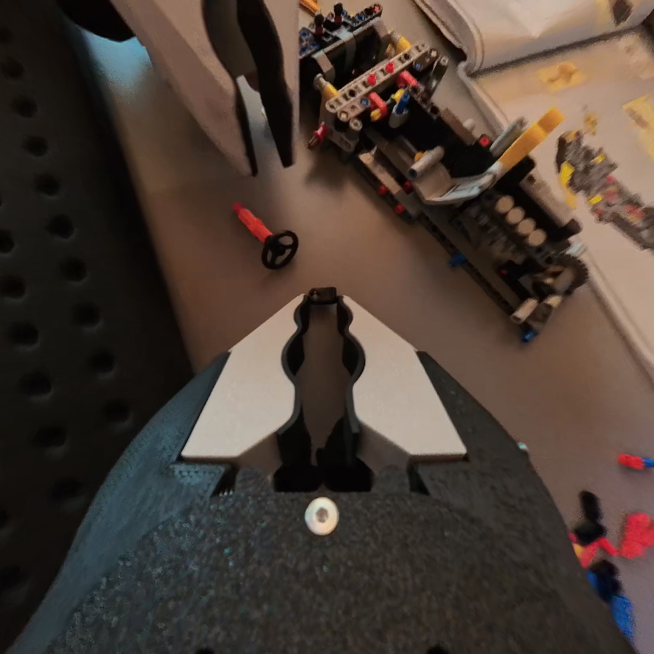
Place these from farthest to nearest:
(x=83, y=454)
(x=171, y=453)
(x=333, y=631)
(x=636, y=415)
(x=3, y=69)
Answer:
(x=636, y=415) → (x=3, y=69) → (x=83, y=454) → (x=171, y=453) → (x=333, y=631)

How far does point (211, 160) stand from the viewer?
6.43 inches

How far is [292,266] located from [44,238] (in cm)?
11.1

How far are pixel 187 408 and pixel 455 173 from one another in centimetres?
18.5

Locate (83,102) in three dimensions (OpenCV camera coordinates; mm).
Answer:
(-125, -116, 141)

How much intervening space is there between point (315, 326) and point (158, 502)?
0.109 metres

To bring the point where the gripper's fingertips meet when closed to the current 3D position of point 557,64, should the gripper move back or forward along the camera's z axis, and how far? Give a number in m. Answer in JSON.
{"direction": "forward", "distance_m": 0.068}

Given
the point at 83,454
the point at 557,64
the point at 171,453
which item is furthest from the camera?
the point at 557,64

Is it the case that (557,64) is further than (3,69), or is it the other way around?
(557,64)

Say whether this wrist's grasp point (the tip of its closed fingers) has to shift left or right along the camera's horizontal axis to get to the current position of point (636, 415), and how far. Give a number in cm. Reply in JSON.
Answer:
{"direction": "right", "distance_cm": 20.2}

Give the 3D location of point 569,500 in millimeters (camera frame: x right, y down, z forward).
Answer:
(142, 101, 160)

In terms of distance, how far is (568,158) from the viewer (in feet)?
0.673

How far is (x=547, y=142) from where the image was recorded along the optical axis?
0.204 metres

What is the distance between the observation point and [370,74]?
15.8cm

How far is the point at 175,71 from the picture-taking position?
90 millimetres

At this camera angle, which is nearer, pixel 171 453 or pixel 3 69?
pixel 171 453

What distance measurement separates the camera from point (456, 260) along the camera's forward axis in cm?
17.1

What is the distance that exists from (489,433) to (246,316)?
0.122m

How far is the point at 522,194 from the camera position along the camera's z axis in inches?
5.73

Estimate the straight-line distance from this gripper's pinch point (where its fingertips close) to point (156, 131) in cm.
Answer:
14.1

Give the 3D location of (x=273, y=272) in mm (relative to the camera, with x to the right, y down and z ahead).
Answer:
(-30, -31, 157)

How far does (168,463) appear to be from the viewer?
0.062 m

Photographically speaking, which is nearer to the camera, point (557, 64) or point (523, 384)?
point (523, 384)

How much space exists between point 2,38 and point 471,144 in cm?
24.2

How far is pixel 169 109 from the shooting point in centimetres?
16.5

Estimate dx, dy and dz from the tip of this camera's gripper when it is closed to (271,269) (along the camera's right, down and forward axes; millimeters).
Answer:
(-30, -17, 0)

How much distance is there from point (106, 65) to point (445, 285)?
0.799 ft
